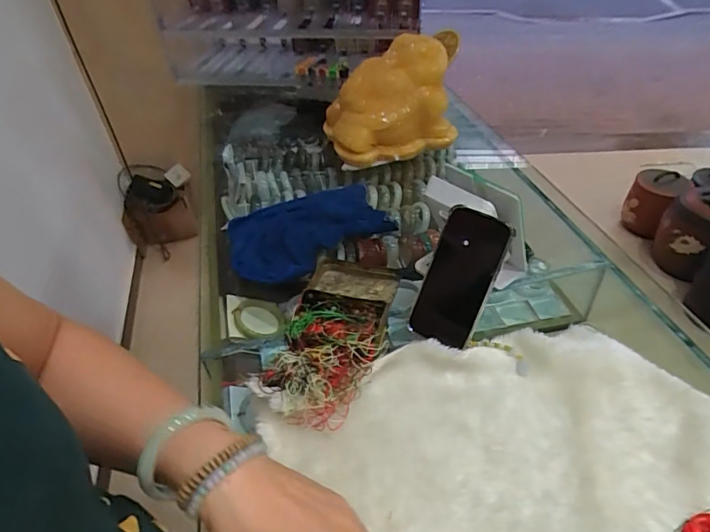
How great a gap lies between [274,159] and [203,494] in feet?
2.62

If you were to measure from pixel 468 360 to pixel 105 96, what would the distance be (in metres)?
1.99

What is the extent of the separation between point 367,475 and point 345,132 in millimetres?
582

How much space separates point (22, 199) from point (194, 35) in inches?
24.59

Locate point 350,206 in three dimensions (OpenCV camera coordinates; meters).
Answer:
(-0.006, -0.092, 0.729)

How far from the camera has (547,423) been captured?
0.46 meters

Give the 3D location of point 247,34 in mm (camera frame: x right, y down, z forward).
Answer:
(-266, -582, 1213)

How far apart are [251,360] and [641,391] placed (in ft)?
1.53

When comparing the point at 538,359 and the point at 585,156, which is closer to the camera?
the point at 538,359

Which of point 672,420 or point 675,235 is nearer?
point 672,420

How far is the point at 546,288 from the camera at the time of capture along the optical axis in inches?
29.89

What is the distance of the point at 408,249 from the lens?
815mm

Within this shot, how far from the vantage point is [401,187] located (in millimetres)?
935

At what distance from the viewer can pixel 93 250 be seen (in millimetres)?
1571

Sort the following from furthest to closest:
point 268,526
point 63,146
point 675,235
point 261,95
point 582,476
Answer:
point 675,235, point 63,146, point 261,95, point 582,476, point 268,526

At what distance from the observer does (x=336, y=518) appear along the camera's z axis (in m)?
0.31

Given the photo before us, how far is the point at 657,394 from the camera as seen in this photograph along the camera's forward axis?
0.46 metres

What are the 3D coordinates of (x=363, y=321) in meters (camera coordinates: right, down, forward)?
(0.011, 0.066, 0.555)

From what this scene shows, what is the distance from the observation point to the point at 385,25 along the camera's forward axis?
3.211ft

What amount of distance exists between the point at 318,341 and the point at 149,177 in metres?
1.71

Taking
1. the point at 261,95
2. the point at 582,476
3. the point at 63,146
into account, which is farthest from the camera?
the point at 63,146

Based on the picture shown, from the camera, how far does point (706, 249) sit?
1631 millimetres
